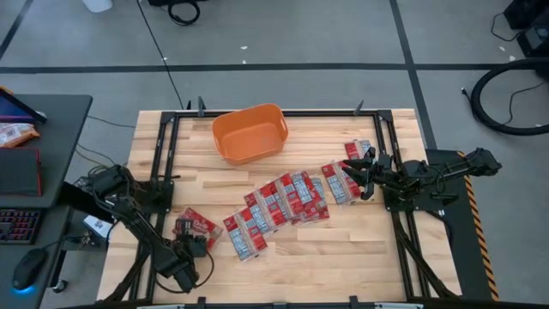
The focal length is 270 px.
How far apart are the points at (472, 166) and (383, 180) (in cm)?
27.7
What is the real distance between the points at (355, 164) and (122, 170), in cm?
66.8
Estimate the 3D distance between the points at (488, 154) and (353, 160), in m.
0.445
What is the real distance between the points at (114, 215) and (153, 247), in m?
0.128
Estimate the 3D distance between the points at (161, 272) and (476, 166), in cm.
95.9
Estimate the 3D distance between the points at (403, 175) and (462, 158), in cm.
22.6
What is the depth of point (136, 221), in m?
0.652
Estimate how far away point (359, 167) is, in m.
0.891
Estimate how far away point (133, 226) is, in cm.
65.1
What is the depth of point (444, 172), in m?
0.846
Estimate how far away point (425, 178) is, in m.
0.845
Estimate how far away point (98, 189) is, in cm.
64.3
